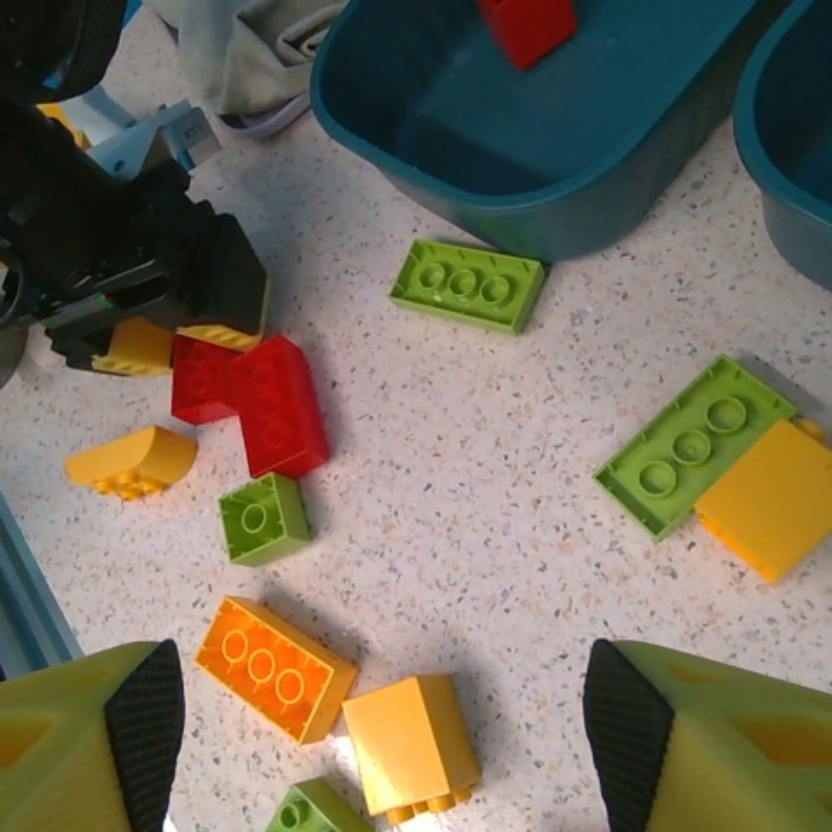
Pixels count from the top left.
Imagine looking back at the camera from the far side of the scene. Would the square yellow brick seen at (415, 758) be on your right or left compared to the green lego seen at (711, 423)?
right
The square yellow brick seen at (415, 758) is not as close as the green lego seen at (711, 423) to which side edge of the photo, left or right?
right
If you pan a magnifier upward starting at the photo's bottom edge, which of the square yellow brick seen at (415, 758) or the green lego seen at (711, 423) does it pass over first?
the square yellow brick
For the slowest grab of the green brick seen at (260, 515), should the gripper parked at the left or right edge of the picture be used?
right
